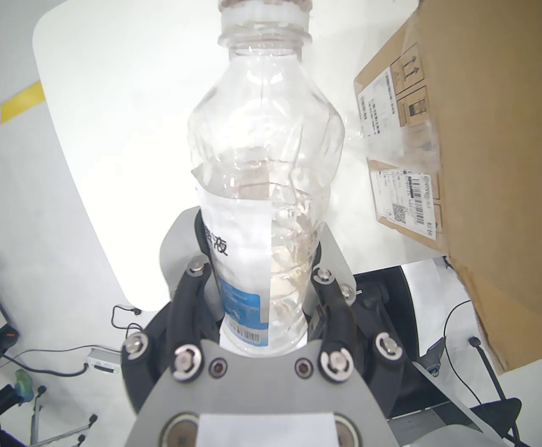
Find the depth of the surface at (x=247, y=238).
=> 7.9 centimeters.
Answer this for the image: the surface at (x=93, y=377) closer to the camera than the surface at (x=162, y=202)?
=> No.
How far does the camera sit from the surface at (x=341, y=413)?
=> 5.0 centimeters.
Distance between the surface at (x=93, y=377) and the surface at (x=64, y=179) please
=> 140.6 centimeters.
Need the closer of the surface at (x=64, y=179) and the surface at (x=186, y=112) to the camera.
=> The surface at (x=186, y=112).
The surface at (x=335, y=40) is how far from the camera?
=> 28.8 centimeters.
